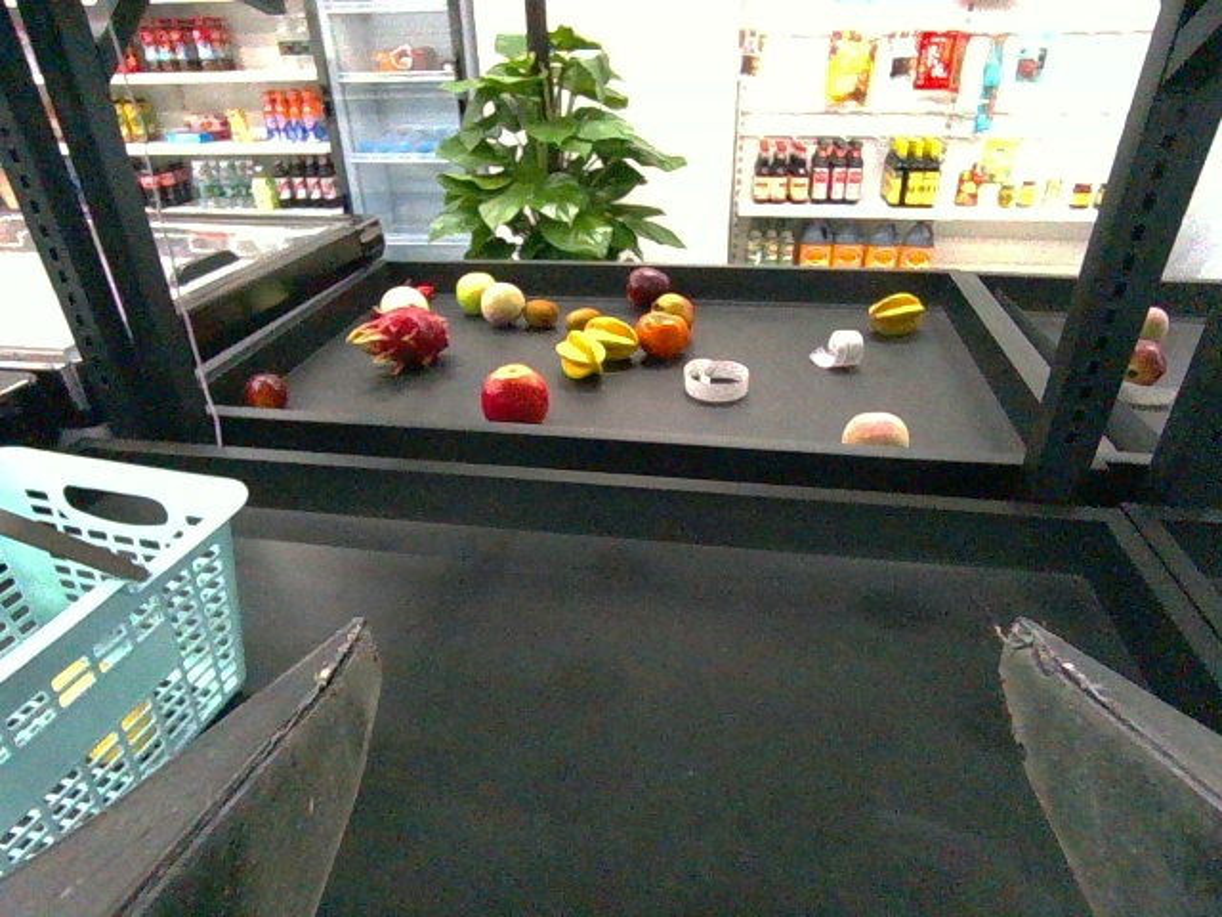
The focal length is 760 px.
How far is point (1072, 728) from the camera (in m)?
0.086
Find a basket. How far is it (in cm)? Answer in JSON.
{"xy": [117, 667], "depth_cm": 51.4}
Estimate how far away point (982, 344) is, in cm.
123.3
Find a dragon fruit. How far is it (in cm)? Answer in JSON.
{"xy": [409, 335], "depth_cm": 123.9}
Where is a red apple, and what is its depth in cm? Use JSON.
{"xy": [516, 390], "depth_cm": 105.8}
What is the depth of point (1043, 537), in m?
0.772
